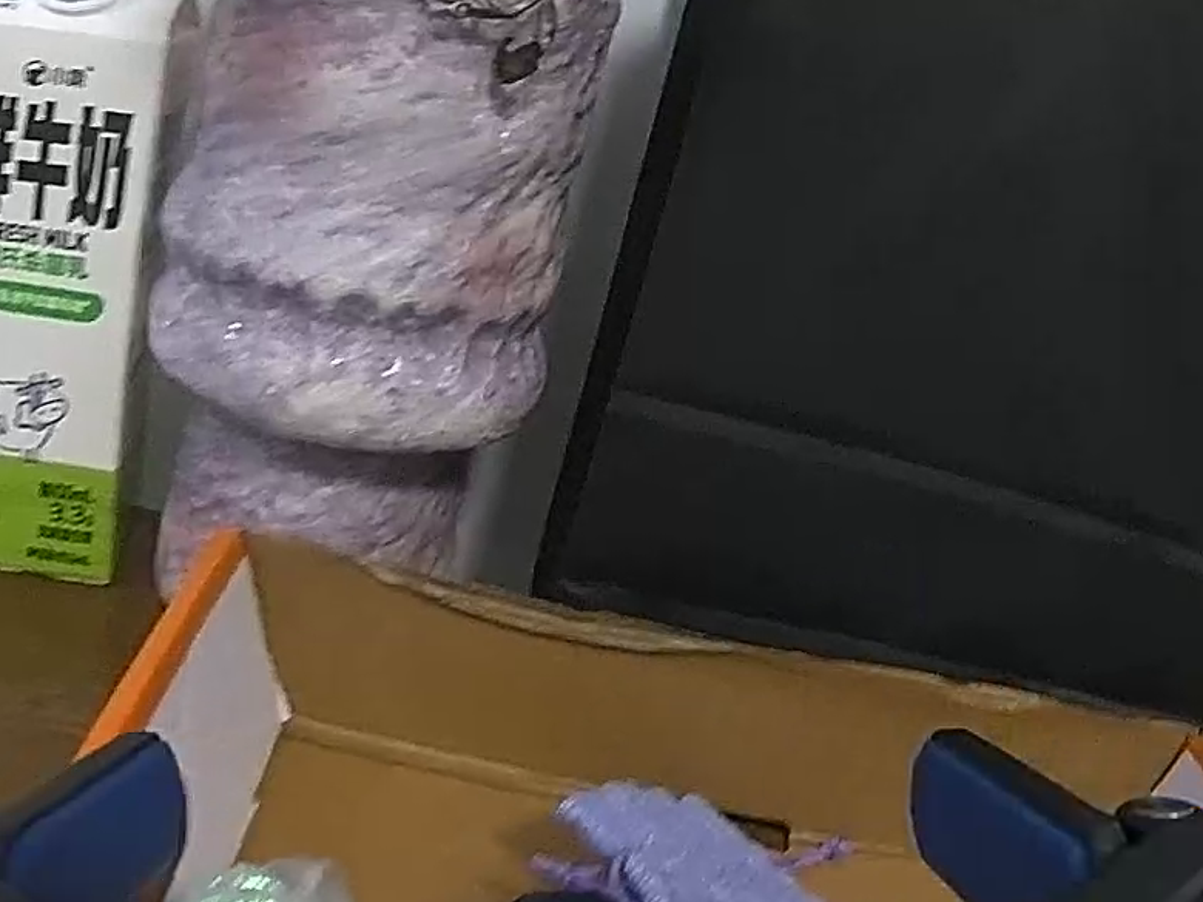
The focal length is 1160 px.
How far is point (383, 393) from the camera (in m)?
0.334
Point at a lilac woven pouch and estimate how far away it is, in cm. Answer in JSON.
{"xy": [682, 868], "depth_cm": 28.8}
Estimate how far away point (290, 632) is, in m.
0.344
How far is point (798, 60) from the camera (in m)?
0.312
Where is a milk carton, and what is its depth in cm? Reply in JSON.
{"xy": [82, 13], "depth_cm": 32.8}
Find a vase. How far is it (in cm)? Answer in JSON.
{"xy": [366, 207], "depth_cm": 31.4}
